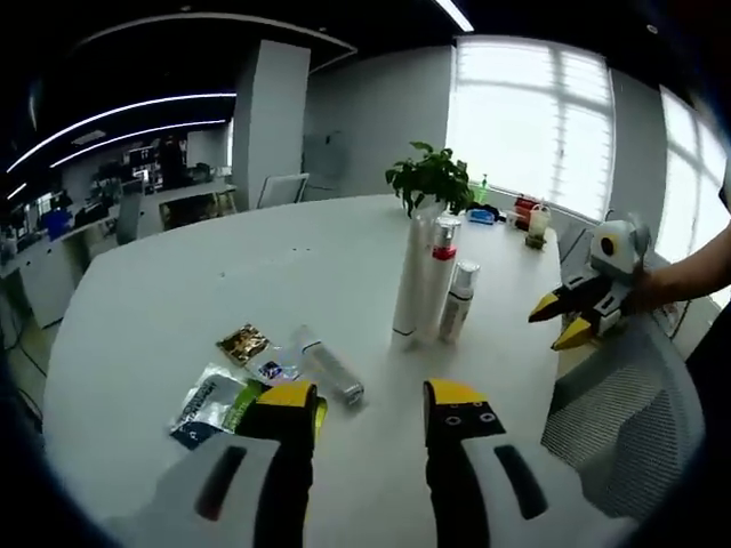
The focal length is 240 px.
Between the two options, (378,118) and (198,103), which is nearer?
(378,118)

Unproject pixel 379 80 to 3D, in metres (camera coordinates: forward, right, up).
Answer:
(2.389, 0.119, 2.500)

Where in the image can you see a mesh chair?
(621, 421)

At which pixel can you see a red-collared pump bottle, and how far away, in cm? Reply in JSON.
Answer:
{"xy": [439, 274], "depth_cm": 30.9}

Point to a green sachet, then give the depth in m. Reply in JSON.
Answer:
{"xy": [210, 402], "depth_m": 0.195}

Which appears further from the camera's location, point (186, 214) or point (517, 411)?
point (186, 214)

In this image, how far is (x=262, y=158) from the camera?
239.8 centimetres

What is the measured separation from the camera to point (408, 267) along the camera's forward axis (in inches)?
10.15

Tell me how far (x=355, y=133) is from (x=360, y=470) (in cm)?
343.2

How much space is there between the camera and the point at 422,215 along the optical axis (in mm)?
232

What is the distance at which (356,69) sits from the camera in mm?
2511

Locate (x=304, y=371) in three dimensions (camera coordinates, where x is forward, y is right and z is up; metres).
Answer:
(0.267, -0.080, -0.118)

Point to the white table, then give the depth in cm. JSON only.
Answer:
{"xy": [171, 285], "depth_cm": 38.7}

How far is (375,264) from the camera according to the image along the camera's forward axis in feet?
1.84

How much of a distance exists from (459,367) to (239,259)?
0.52m

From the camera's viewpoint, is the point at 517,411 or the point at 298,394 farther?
the point at 517,411

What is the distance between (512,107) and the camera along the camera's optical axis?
1653 mm

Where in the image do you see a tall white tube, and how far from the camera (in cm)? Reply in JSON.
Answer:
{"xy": [409, 280], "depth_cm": 26.4}

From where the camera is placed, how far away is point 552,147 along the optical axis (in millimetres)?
1554

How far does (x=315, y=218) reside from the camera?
921 millimetres

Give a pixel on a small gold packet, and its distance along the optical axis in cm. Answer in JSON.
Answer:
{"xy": [241, 341], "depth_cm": 29.2}

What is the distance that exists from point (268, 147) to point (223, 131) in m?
3.34

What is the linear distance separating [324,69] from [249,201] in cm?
258.4
